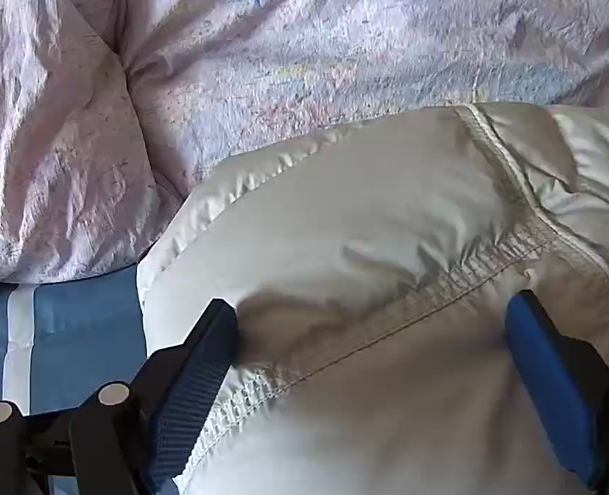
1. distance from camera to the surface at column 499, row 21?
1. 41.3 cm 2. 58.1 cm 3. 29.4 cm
3. 29.4 cm
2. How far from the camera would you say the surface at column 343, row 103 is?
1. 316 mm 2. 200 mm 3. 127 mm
1. 316 mm
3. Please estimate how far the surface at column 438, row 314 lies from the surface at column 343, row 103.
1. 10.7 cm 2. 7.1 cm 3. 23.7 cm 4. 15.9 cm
3. 23.7 cm
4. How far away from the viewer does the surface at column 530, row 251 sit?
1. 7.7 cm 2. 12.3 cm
2. 12.3 cm
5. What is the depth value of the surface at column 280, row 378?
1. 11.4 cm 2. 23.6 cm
1. 11.4 cm
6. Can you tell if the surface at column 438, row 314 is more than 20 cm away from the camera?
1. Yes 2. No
2. No
